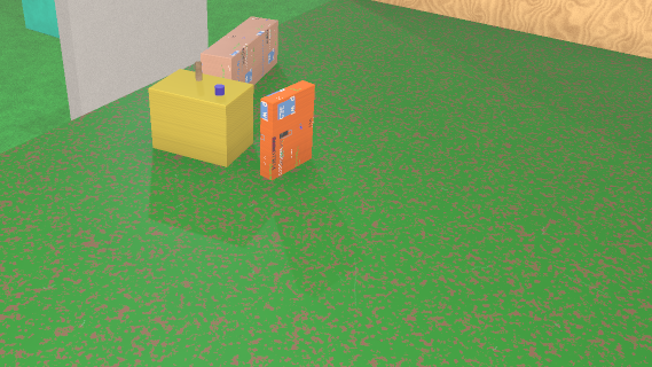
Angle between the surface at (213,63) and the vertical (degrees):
0
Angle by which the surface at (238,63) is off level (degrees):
90
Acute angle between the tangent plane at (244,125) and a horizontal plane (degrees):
90
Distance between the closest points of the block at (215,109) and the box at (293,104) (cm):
3.8
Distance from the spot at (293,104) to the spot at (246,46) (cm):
20.2
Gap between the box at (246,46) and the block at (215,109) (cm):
6.9
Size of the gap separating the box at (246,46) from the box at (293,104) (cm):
14.1
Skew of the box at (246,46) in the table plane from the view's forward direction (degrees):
16
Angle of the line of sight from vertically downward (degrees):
58
